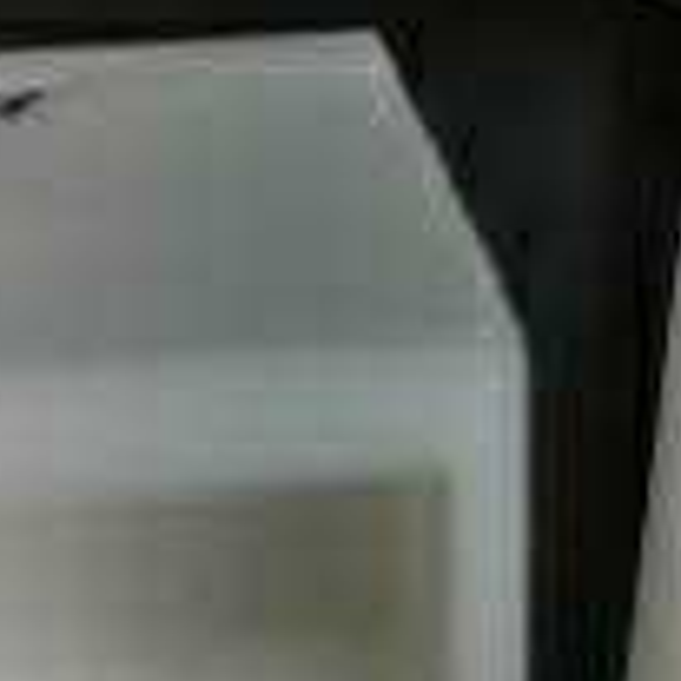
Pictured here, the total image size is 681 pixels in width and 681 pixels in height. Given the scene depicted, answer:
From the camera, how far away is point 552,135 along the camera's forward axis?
0.19 meters

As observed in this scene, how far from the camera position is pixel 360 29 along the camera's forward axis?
0.18 metres

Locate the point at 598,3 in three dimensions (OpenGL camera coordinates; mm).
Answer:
(47, 34, -187)

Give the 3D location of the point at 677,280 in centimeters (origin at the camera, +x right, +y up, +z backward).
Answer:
(6.4, 0.6, -19.4)

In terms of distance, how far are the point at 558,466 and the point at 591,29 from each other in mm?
46

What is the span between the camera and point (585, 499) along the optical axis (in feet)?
0.65

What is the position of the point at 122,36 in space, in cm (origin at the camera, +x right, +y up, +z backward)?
(-3.7, 2.9, -17.8)

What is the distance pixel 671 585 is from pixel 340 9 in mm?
83

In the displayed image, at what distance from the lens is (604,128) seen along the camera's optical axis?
19.0cm

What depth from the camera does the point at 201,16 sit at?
0.18 metres

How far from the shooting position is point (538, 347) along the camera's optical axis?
19.3 centimetres

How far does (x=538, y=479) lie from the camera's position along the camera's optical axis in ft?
0.64

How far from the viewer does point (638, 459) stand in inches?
7.79

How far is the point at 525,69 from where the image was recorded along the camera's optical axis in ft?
0.61
